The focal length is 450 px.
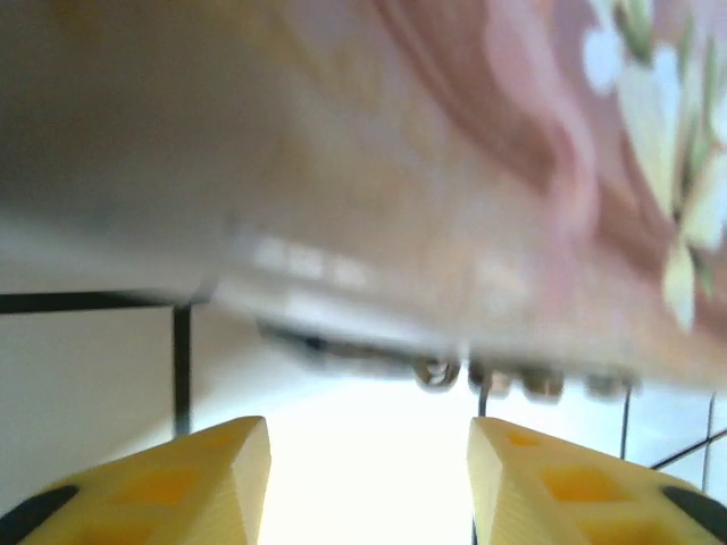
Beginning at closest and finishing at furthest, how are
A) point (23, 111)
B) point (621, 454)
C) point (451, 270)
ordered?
point (23, 111)
point (451, 270)
point (621, 454)

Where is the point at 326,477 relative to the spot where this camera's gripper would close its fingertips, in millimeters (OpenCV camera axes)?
(-11, 23, 32)

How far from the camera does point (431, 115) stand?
135mm

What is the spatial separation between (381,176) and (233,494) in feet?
0.288

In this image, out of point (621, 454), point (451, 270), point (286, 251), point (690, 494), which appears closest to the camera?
point (690, 494)

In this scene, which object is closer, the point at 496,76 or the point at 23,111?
the point at 23,111

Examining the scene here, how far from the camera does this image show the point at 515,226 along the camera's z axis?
0.521 feet

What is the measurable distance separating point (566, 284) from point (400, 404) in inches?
3.47

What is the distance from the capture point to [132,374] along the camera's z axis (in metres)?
0.097

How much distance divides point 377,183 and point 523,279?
7.2 centimetres

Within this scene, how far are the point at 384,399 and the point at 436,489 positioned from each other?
0.042m

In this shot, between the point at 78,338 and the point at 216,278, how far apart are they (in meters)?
0.030

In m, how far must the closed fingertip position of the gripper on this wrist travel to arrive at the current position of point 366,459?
0.044

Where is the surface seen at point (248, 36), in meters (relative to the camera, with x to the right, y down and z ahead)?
(-0.026, -0.056, 0.104)

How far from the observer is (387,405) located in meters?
0.135

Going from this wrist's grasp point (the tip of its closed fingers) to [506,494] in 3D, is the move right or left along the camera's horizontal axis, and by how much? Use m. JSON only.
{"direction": "right", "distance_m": 0.022}

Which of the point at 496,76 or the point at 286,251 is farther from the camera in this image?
the point at 496,76

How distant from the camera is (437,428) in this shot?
147 mm

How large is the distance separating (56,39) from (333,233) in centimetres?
7.1

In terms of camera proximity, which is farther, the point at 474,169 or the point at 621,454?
the point at 621,454

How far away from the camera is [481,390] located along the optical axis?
15.7 centimetres

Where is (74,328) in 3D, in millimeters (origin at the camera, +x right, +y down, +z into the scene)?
(-58, 11, 91)

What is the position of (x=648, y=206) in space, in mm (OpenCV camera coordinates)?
(134, -32, 208)

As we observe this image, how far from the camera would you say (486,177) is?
150 millimetres

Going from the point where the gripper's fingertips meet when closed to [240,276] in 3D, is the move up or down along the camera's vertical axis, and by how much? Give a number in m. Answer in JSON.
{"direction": "up", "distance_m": 0.034}

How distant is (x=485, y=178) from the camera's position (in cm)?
14.9

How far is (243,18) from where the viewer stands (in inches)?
4.07
